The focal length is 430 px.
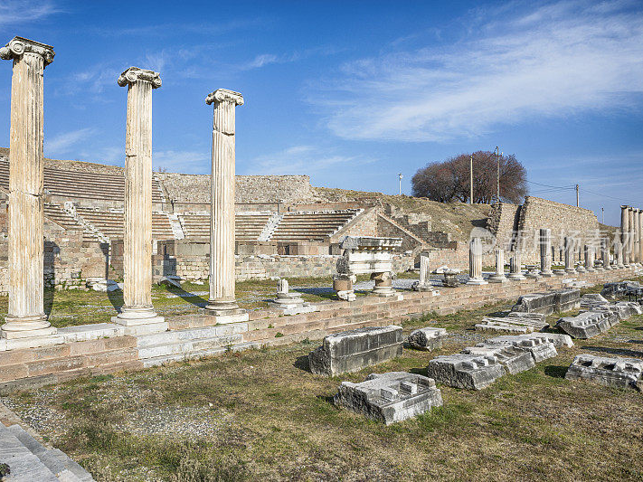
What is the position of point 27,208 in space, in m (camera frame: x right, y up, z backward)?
(-4.50, 0.50, -6.52)

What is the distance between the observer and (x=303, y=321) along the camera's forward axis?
955 centimetres

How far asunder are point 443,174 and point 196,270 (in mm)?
46577

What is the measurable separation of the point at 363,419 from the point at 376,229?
27.1 m

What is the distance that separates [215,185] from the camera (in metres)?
9.01

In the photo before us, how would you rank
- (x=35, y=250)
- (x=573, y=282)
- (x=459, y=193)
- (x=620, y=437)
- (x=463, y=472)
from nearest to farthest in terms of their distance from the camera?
(x=463, y=472) < (x=620, y=437) < (x=35, y=250) < (x=573, y=282) < (x=459, y=193)

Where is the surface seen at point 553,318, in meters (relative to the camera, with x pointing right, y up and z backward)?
(6.47, -2.18, -12.38)

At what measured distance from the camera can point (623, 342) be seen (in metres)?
9.20

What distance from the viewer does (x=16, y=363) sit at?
228 inches

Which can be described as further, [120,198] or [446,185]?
[446,185]

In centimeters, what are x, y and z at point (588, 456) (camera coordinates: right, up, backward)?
(244, -197, -406)

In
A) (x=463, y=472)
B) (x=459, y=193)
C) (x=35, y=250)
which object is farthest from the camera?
(x=459, y=193)

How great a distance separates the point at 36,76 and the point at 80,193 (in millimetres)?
26861

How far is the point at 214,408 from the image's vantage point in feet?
16.9

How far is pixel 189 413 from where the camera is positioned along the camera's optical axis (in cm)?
495

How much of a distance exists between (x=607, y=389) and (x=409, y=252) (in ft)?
71.0

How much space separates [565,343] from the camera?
8.76 meters

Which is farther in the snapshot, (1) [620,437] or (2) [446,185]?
(2) [446,185]

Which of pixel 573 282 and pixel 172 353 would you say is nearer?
pixel 172 353

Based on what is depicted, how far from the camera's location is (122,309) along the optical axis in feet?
25.1

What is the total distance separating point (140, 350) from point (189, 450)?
3470 mm

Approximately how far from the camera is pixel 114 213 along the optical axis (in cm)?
2884

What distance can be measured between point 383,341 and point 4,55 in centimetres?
750
